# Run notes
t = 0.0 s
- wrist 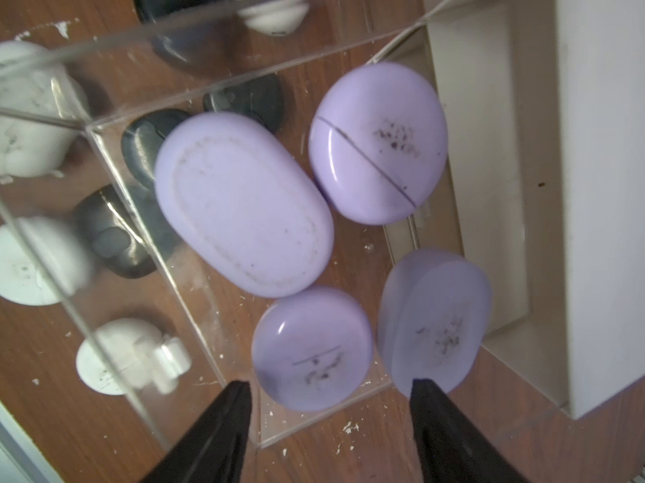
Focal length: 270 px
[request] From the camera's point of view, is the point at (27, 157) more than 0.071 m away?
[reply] yes
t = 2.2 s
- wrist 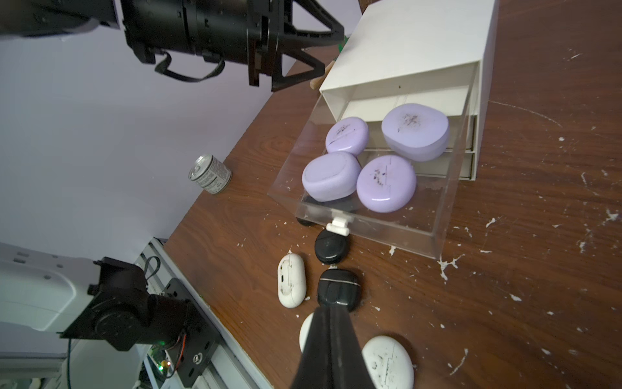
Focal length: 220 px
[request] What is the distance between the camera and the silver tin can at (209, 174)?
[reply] 0.528 m
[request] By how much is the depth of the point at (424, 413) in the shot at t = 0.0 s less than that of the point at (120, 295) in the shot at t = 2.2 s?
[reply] 0.199 m
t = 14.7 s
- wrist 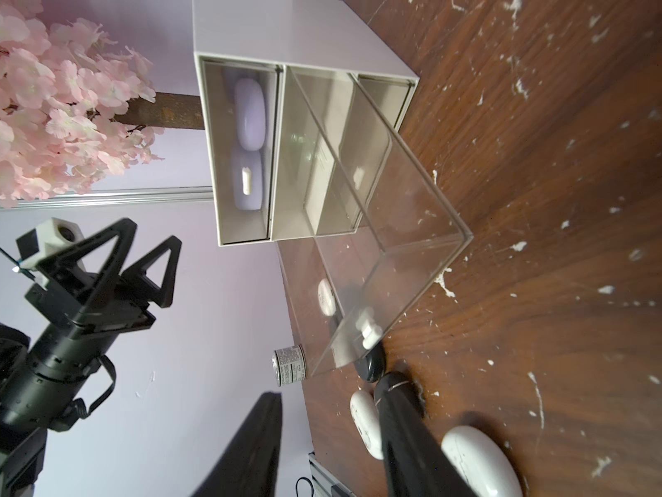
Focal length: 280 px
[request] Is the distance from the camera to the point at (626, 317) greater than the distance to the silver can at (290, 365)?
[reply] no
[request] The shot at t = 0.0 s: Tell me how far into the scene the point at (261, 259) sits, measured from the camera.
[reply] 0.086 m
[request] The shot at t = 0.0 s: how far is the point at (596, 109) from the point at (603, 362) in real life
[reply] 0.103 m
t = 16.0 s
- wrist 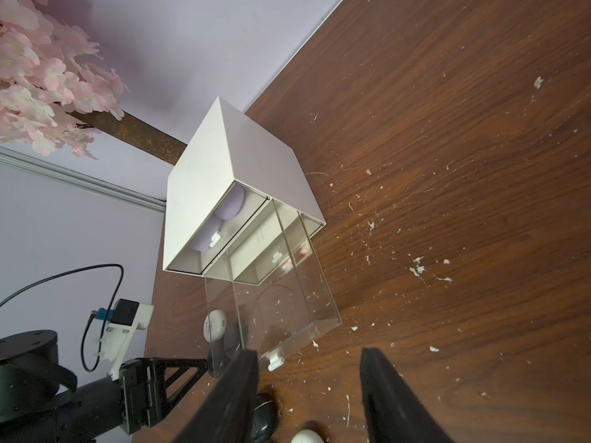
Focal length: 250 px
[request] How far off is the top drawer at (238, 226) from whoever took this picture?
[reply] 0.300 m
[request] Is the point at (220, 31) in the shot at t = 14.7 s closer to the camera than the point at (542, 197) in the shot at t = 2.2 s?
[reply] yes
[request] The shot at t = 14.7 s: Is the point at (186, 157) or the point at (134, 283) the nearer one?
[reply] the point at (134, 283)
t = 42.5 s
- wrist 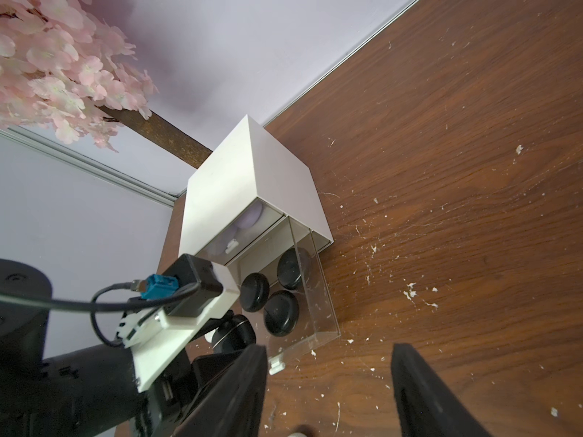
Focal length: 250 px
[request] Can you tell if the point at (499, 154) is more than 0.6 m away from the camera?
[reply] no
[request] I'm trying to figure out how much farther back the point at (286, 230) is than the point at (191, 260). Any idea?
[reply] 0.124 m
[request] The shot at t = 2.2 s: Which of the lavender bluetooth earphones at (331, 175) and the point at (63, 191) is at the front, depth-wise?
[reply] the lavender bluetooth earphones at (331, 175)
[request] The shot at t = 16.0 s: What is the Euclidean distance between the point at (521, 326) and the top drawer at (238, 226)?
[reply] 0.272 m
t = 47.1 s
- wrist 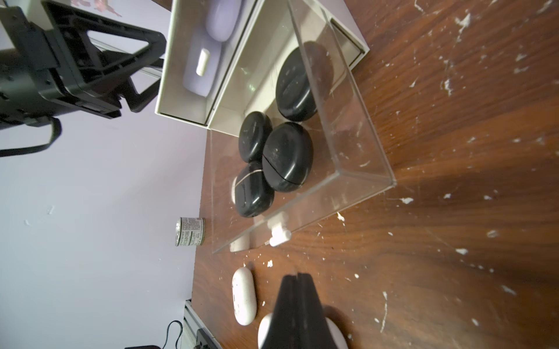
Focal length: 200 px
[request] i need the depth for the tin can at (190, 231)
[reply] 0.539 m
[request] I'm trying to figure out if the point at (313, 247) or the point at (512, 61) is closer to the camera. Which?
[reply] the point at (512, 61)
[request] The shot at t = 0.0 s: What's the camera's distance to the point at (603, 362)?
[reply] 0.120 m
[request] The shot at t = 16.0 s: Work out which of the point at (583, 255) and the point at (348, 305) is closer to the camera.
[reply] the point at (583, 255)
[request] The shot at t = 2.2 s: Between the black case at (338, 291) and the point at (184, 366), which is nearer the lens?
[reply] the black case at (338, 291)
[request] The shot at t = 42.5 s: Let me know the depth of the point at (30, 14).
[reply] 0.366 m
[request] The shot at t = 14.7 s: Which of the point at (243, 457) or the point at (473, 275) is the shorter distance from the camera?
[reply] the point at (243, 457)
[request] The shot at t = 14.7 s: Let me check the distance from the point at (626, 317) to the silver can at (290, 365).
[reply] 0.558 m
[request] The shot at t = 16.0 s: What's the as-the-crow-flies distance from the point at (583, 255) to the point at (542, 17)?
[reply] 0.211 m
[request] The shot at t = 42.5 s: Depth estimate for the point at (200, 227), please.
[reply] 0.332 m
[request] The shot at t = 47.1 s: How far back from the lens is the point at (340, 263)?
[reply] 0.170 m
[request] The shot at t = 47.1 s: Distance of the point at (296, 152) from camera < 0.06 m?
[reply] no
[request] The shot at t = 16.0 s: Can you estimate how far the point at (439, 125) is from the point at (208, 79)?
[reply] 0.518 m
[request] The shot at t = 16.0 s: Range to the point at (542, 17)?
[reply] 0.227 m
